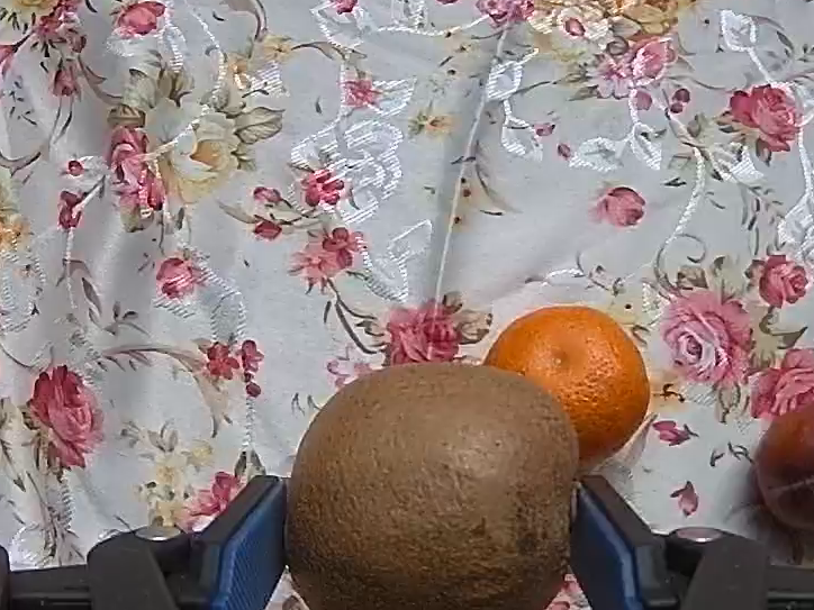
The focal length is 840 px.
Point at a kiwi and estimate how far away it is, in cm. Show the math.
Location: (435, 507)
Endpoints: (288, 492), (568, 523)
Size in the image = √((568 − 288)² + (523 − 492)²) = 282 px
Physical size ≈ 4.4 cm
Depth = focal length × physical size / size in the image = 840 × 4.4 / 282 = 13.1 cm
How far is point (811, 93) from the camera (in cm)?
24.9
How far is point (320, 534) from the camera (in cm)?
12.4
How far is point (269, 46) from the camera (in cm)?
23.9
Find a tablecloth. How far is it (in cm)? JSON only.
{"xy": [202, 74], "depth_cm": 23.6}
